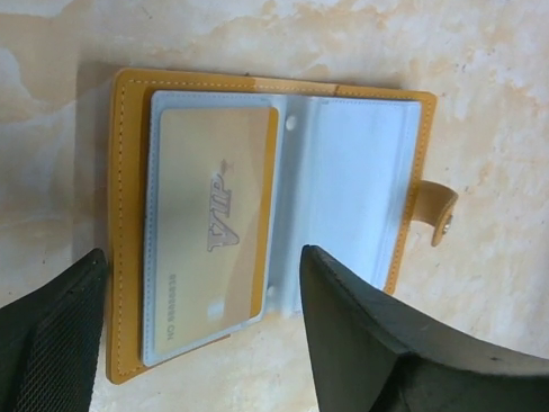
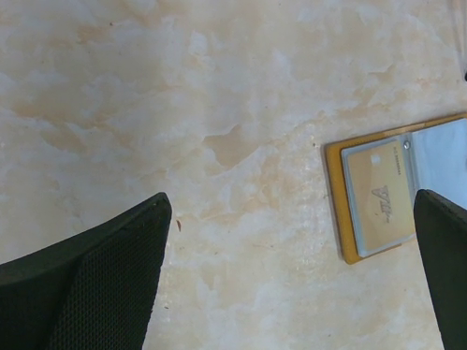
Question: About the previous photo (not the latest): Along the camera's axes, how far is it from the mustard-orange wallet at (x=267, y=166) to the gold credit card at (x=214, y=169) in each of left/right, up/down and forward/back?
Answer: left 2.0 cm, down 0.2 cm and back 1.5 cm

